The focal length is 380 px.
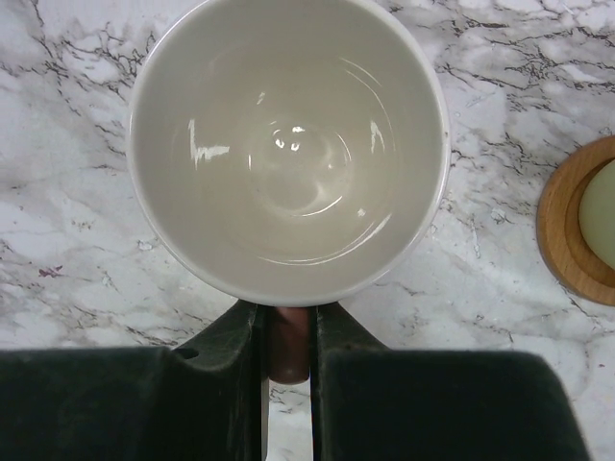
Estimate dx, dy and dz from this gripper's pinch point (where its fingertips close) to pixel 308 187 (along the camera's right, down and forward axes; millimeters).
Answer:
(5, -36, -12)

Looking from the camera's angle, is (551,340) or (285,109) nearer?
(285,109)

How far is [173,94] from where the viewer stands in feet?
0.35

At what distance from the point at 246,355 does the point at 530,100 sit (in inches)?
7.87

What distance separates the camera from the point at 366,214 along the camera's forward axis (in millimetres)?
126

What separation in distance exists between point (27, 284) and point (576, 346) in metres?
0.31

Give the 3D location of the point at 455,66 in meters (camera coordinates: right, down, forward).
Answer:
(0.076, -0.087, 0.196)

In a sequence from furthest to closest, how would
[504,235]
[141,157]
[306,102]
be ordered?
[504,235] → [306,102] → [141,157]

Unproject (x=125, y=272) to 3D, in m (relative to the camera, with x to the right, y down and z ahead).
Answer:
(-0.105, 0.022, 0.211)

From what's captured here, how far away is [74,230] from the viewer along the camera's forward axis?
21.1 cm

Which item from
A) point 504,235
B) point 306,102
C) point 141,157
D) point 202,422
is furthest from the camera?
point 504,235

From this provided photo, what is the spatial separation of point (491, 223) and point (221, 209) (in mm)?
148

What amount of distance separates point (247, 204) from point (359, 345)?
0.07 m

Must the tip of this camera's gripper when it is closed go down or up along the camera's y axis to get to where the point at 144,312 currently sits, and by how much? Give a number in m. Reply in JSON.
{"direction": "down", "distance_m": 0.026}

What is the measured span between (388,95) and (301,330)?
0.252 ft

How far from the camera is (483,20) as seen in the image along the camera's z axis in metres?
0.19

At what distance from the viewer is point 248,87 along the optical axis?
0.12m

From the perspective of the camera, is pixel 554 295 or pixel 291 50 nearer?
pixel 291 50

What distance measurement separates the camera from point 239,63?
0.379 feet

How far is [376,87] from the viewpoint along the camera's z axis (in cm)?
11.7

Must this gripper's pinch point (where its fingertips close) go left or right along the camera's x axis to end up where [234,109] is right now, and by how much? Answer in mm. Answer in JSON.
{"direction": "left", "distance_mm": 19}

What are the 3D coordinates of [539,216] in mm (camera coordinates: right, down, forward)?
(120, -9, 196)

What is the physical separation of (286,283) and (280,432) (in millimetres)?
143

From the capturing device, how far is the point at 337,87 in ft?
0.41

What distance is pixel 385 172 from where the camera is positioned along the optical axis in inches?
4.91

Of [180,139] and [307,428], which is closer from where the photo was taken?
[180,139]

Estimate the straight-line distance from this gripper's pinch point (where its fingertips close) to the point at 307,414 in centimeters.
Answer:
10.5
